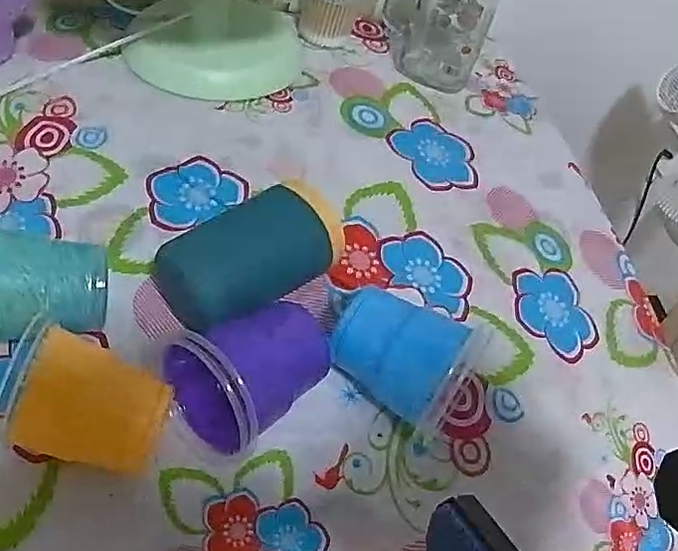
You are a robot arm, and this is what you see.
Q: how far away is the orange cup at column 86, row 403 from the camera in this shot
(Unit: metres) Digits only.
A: 0.269
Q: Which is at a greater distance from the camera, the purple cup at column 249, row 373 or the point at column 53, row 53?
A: point at column 53, row 53
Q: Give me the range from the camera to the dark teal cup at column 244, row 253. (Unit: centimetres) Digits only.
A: 35.8
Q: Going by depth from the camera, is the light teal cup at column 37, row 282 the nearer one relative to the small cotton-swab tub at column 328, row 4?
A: yep
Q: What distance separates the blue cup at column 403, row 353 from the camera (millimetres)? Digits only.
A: 339
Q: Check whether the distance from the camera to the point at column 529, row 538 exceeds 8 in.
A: yep
